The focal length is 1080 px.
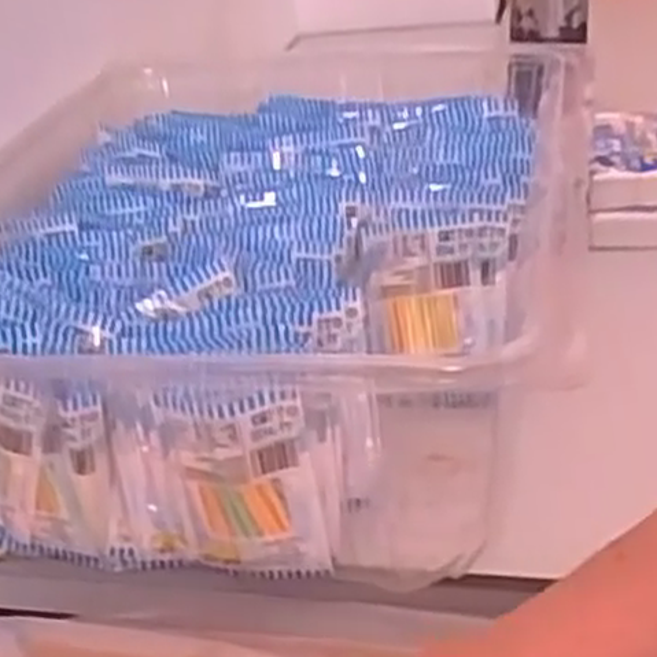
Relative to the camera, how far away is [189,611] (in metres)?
0.565

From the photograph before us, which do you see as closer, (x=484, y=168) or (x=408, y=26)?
(x=484, y=168)

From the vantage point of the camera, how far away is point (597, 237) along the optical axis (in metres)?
0.766

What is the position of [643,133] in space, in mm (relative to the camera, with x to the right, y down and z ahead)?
(239, -146, 852)

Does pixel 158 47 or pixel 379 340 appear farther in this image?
pixel 158 47

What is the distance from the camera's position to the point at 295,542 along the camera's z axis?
469 millimetres

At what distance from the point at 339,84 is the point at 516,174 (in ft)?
0.648

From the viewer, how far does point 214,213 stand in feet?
2.080

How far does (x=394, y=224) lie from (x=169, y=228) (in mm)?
128

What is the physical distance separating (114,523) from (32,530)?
0.144 feet

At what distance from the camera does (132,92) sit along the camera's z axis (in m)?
0.802

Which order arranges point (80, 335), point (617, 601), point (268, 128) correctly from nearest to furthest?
1. point (617, 601)
2. point (80, 335)
3. point (268, 128)

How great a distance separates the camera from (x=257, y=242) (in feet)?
1.987

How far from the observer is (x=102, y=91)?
0.785m

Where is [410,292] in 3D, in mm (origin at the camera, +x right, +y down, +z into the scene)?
(45, -19, 607)

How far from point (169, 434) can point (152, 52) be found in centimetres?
110.1

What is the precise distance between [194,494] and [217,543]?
2.8cm

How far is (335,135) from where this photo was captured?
2.321 ft

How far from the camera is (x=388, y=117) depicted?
2.451 ft

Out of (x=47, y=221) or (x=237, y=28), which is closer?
(x=47, y=221)

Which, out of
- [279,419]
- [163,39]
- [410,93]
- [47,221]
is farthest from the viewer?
[163,39]

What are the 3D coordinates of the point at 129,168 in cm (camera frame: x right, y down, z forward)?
(-12.4, -9.9, 67.8)

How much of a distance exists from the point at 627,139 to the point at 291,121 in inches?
10.87
